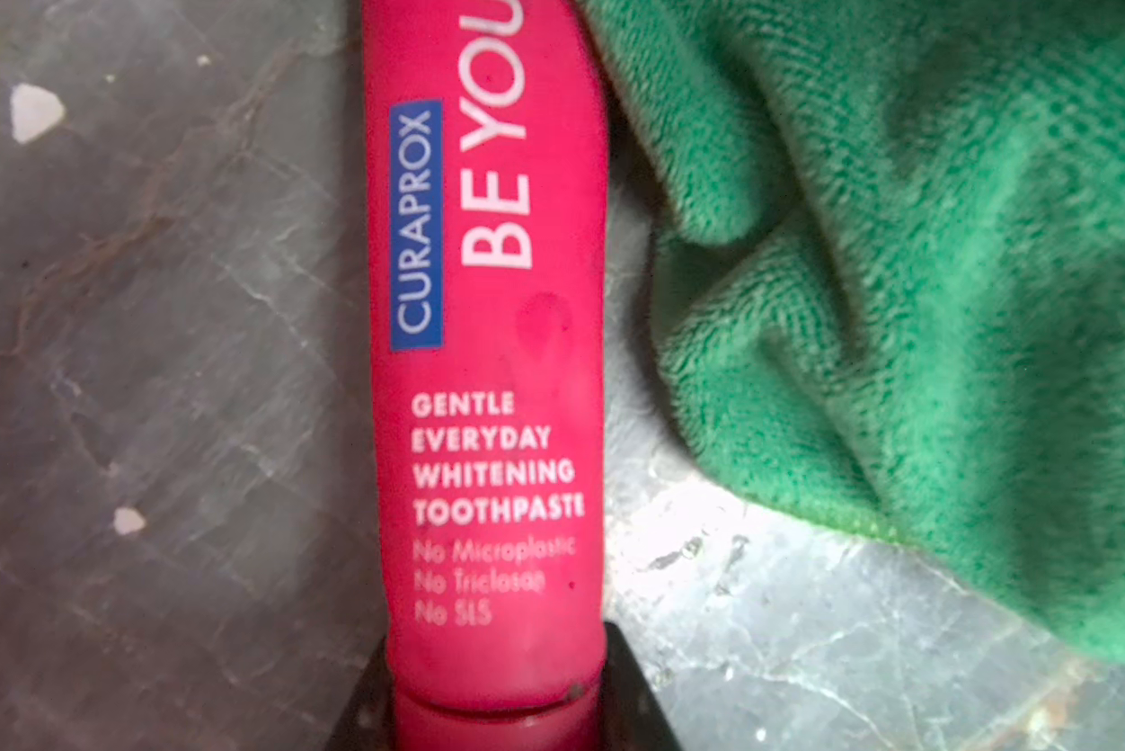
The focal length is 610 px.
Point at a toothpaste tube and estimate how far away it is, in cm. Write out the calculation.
Pixel: (488, 302)
Edges: (372, 372), (602, 365)
Apparent span = √((602 - 372)² + (372 - 365)²) = 230 px
Physical span ≈ 3.1 cm
Depth = focal length · physical span / apparent span = 610 · 3.1 / 230 = 8.2 cm
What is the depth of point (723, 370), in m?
0.092
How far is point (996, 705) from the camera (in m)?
0.106
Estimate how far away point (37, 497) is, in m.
0.096
